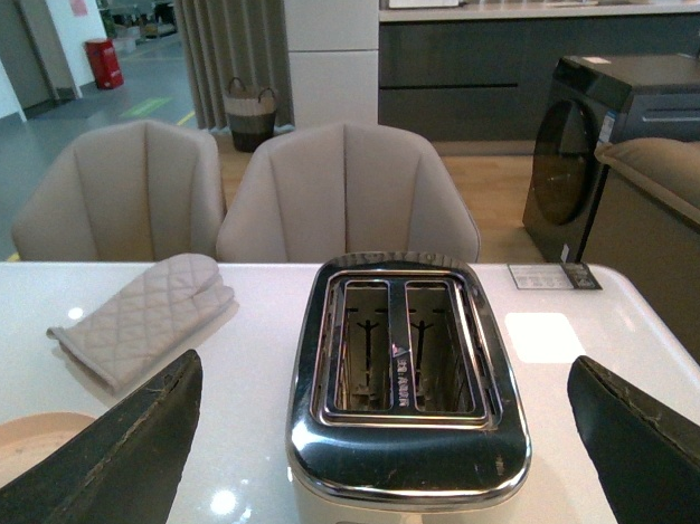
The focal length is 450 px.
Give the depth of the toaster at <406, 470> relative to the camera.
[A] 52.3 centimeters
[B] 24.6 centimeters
B
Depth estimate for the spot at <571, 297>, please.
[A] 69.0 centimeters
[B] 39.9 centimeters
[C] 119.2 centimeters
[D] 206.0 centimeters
A
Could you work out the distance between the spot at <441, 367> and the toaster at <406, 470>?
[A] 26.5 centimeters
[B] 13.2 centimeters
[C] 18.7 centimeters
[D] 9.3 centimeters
C
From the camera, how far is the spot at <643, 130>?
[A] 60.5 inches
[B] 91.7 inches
A
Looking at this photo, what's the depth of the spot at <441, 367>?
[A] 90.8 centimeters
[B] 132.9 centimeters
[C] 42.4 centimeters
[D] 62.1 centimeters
C
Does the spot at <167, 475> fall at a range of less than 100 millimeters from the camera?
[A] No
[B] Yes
B
